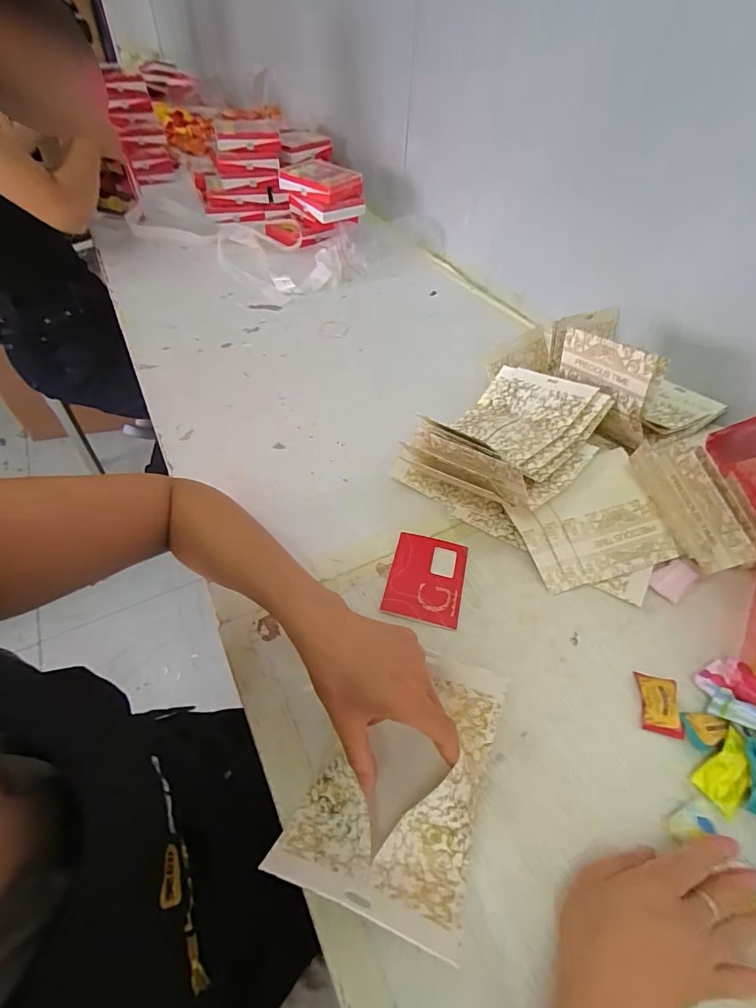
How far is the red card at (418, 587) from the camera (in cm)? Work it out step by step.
Edge pixels: (436, 538), (416, 620)
Actual span: about 9.0 cm
Span in pixels = sqrt((436 - 416)^2 + (620 - 538)^2) = 84 px
Focal length: about 450 px
Depth = focal length * actual span / span in pixels = 450 * 9.0 / 84 = 48.2 cm
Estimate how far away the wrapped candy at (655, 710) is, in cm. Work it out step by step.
Edge pixels: (634, 672), (683, 738)
Actual span: about 7.3 cm
Span in pixels = sqrt((683 - 634)^2 + (738 - 672)^2) = 82 px
Depth = focal length * actual span / span in pixels = 450 * 7.3 / 82 = 40.1 cm
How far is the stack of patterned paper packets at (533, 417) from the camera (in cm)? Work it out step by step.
Edge pixels: (495, 376), (586, 439)
Actual span: about 14.4 cm
Span in pixels = sqrt((586 - 495)^2 + (439 - 376)^2) = 111 px
Depth = focal length * actual span / span in pixels = 450 * 14.4 / 111 = 58.4 cm
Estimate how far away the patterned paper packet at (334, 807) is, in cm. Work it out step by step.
Edge pixels: (484, 671), (358, 916)
Actual span: about 20.6 cm
Span in pixels = sqrt((484 - 358)^2 + (916 - 671)^2) = 276 px
Depth = focal length * actual span / span in pixels = 450 * 20.6 / 276 = 33.6 cm
